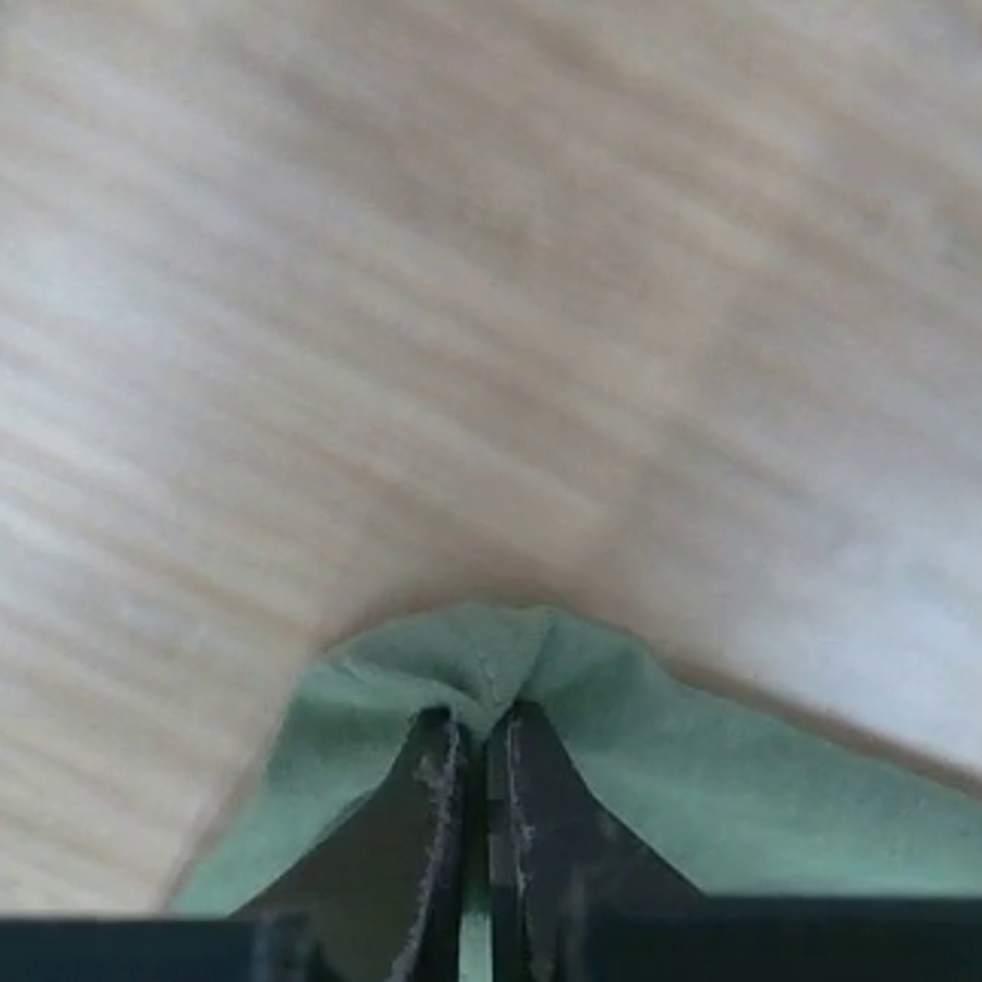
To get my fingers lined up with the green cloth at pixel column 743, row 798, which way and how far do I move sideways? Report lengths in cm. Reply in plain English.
For the green cloth: 3 cm right.

